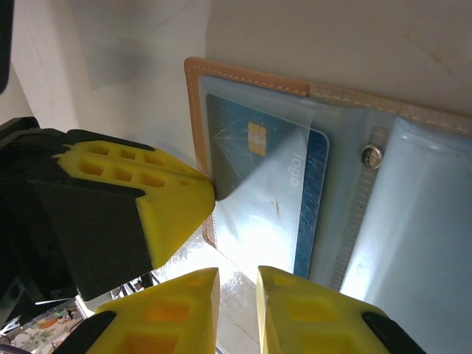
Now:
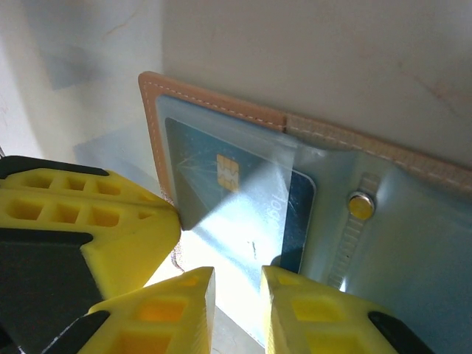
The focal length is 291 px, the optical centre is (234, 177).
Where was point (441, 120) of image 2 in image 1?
[440, 80]
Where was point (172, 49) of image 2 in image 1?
[216, 36]
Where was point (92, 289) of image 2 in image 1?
[141, 238]
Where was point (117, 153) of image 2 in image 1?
[157, 134]
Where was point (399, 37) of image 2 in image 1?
[405, 12]
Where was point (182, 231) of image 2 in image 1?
[216, 201]
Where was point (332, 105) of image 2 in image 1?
[350, 75]
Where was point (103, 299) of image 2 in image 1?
[146, 249]
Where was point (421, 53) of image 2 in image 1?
[423, 24]
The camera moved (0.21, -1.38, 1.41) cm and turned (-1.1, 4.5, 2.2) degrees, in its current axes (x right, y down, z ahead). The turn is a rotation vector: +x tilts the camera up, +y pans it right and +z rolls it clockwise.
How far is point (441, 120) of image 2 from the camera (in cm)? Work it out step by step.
Same point in image 1: (440, 80)
Lens distortion: small
Corrected for the turn = (440, 80) rotated by (1.1, -4.5, -2.2) degrees = (405, 72)
Parallax in y = 72 - 120 = -48 px
Pixels from centre = 72 - 177 = -105 px
Depth = (focal length · move down - pixels from centre · move ahead) / parallax = (291 · (-1.38) - (-105) · 1.41) / (-48) = (-401.58 - (-148.05)) / (-48) = -253.53 / (-48) = 5.3 cm
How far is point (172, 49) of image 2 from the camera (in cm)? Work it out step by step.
Same point in image 1: (216, 36)
Lens distortion: small
Corrected for the turn = (216, 36) rotated by (1.1, -4.5, -2.2) degrees = (187, 29)
Parallax in y = 29 - 49 = -20 px
Pixels from centre = 29 - 177 = -148 px
Depth = (focal length · move down - pixels from centre · move ahead) / parallax = (291 · (-1.38) - (-148) · 1.41) / (-20) = (-401.58 - (-208.68)) / (-20) = -192.9 / (-20) = 9.6 cm
